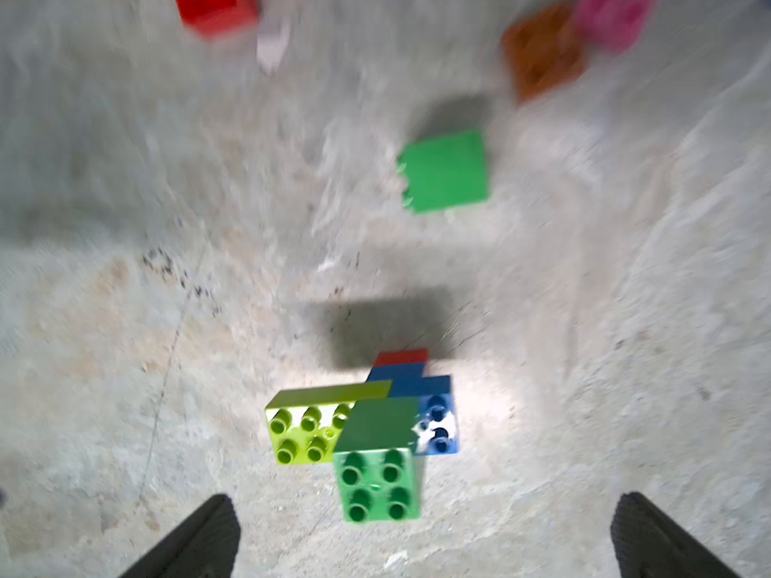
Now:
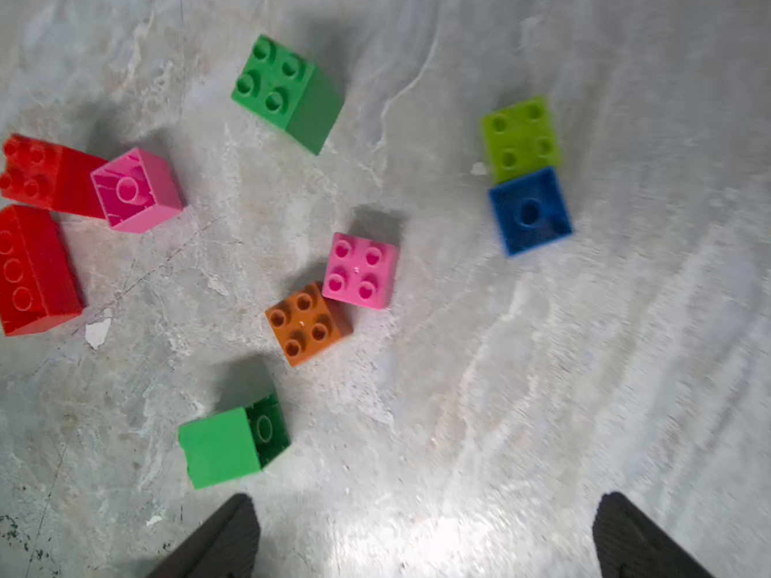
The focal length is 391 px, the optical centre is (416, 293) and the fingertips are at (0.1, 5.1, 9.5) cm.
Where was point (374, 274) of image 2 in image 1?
[636, 1]
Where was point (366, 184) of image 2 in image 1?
out of view
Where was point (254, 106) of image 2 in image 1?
out of view
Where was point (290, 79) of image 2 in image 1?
out of view
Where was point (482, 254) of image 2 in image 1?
[741, 0]
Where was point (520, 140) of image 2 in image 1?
out of view
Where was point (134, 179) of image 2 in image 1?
out of view
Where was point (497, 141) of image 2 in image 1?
out of view
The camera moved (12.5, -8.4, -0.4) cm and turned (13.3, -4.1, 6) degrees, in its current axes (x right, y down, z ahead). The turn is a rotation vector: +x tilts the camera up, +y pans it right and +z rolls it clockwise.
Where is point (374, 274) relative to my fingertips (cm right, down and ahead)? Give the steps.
Same point in image 1: (636, 1)
Lens distortion: small
Without the rotation = (636, 1) rotated by (-13.3, 4.1, -6) degrees = (616, 96)
Parallax in x = 616 − 374 = 242 px
Pixels from centre = 616 − 416 = 200 px
Depth = (focal length × move right − pixels from centre × move ahead) / parallax = (391 × 12.5 − 200 × (-0.4)) / 242 = (4887.5 − (-80)) / 242 = 4967.5 / 242 = 20.5 cm
Right of the camera = (x − centre x) × depth / focal length = (374 − 416) × 20.5 / 391 = -2.2 cm
Down from the camera = (y − centre y) × depth / focal length = (274 − 293) × 20.5 / 391 = -1.0 cm
Offset = (right, down, depth) − fingertips = (-2.2, -1.0, 20.5) − (0.1, 5.1, 9.5) = (-2.3, -6.1, 11.0) cm
Between the fingers? no
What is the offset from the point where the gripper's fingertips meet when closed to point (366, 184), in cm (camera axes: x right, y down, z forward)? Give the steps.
Same point in image 1: out of view, so can't triangulate
Depth ≈ 22.1 cm
Right of the camera ≈ -2.9 cm
Down from the camera ≈ -5.8 cm
Offset = (right, down, depth) − fingertips = (-2.9, -5.8, 22.1) − (0.1, 5.1, 9.5) = (-3.0, -10.9, 12.6) cm
Between the fingers? no
